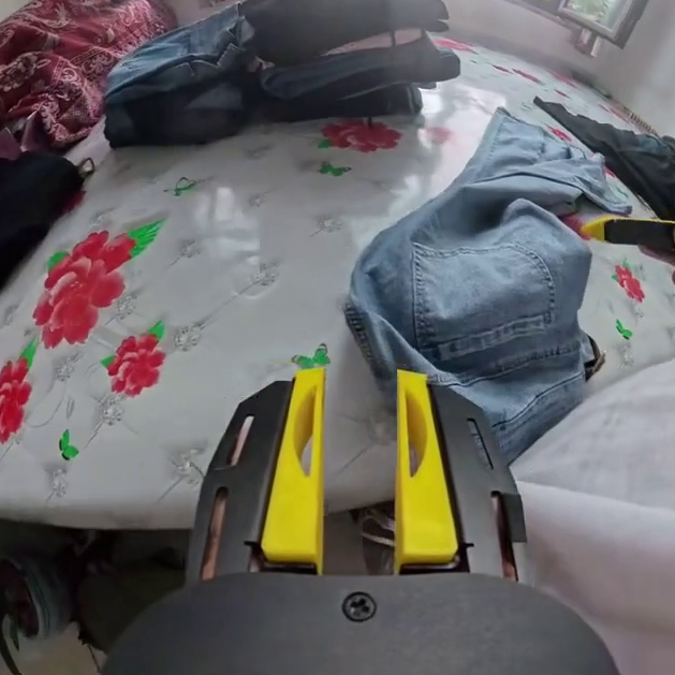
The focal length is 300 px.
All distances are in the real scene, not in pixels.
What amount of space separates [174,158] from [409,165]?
44.2cm

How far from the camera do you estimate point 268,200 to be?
425mm

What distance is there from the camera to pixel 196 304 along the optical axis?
0.343 metres

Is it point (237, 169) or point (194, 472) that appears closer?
point (194, 472)

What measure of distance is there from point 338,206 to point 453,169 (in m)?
0.249

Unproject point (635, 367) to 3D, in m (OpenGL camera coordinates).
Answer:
(0.425, -0.028, -0.295)

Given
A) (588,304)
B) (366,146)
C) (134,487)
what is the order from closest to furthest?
(134,487) → (588,304) → (366,146)

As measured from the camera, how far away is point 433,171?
0.477 meters

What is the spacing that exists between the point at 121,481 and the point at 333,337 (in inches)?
10.94

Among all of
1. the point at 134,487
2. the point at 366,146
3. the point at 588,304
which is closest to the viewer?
the point at 134,487

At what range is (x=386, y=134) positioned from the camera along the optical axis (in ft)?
1.733

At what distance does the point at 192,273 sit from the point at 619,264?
2.262 feet

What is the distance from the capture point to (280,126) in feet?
1.754

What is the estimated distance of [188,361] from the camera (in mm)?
310

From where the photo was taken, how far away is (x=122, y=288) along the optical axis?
1.169 ft

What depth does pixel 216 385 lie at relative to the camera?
0.297 metres

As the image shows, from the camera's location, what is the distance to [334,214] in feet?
1.350

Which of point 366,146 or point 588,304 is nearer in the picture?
point 588,304

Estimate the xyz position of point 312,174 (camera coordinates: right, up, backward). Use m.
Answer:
(-0.044, 0.265, -0.456)

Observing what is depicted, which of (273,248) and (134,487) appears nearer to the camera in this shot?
(134,487)

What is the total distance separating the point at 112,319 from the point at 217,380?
188 millimetres

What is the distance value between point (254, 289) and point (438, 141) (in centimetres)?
49.3

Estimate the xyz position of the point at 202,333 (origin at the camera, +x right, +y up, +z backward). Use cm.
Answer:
(-15.3, 0.8, -32.5)
